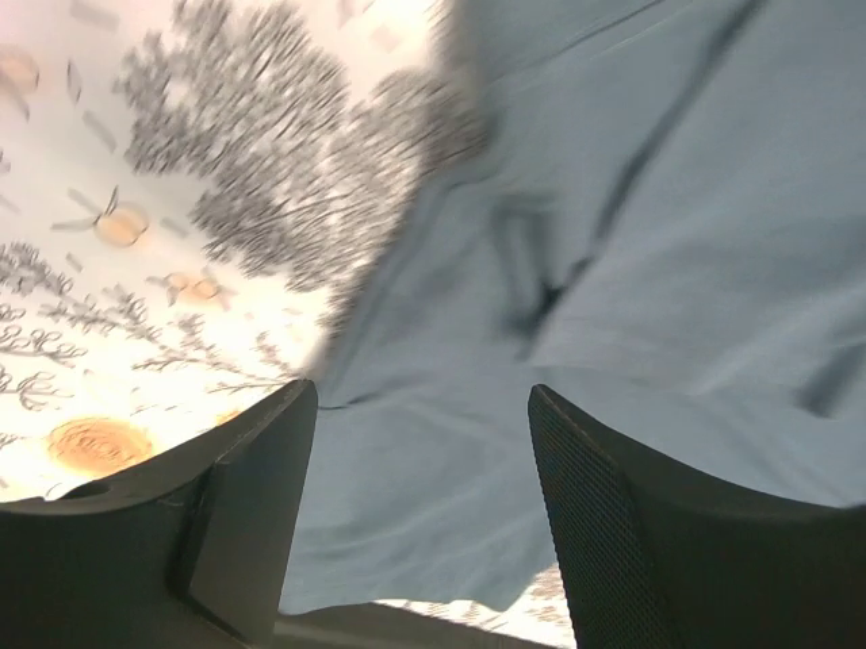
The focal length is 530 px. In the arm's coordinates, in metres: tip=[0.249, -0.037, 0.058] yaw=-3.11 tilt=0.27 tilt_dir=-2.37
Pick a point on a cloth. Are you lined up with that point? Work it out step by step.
Cloth: at (422, 406)
Going straight down, the gripper lands at: (392, 298)
Offset right in the image ≈ 0.011 m
Offset up in the image ≈ -0.057 m
Image right, in the arm's axes = (cos(yaw), sin(yaw)) = (cos(-3.11), sin(-3.11)) = (-1.000, -0.032)
Image up, in the arm's axes = (-sin(yaw), cos(yaw)) = (0.032, -1.000)
Move = offset right · image right + offset up · image up = 0.011 · (-1.000, -0.032) + (-0.057) · (0.032, -1.000) = (-0.013, 0.057) m
Target = tip + move = (0.249, -0.037) + (-0.013, 0.057) = (0.236, 0.020) m
Distance to move = √((-0.013)² + 0.057²) = 0.058 m
Lined up (within 0.02 m)? 0.058 ≥ 0.02, so no
